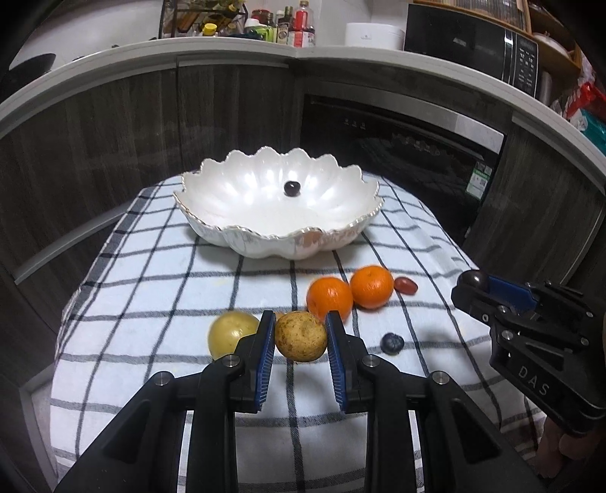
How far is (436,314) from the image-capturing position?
0.23 m

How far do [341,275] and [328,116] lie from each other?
0.56m

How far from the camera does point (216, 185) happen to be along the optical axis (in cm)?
35.6

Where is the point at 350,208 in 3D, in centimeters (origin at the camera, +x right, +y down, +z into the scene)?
(7.7, -7.5, 34.9)

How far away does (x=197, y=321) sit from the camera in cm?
20.2

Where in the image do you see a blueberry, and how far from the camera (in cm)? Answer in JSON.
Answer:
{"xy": [392, 342], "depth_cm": 18.8}

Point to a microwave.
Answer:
(474, 49)

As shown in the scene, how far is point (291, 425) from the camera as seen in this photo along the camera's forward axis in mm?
139

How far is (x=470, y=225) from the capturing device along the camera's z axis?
1.521 feet

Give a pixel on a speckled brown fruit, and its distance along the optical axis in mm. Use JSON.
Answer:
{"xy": [300, 336], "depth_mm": 101}

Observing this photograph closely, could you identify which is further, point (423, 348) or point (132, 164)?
point (132, 164)

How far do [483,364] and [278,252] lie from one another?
25.3 cm

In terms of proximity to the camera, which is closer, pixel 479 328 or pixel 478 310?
pixel 478 310

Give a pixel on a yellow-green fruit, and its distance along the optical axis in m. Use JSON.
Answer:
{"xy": [231, 336], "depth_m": 0.152}

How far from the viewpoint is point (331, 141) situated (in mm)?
654

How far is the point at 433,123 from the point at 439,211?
22.9cm

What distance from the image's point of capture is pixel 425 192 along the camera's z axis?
526 mm

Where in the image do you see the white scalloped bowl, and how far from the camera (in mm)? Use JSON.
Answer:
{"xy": [246, 239], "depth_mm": 210}

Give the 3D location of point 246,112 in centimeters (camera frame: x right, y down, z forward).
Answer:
(-15.7, -42.1, 56.9)

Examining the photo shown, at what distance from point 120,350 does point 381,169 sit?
0.67 m

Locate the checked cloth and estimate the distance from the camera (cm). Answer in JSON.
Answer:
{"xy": [152, 303], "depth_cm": 20.7}

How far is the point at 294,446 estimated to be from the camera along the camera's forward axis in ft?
0.41

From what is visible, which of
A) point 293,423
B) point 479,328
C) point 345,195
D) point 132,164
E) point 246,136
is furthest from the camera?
point 246,136
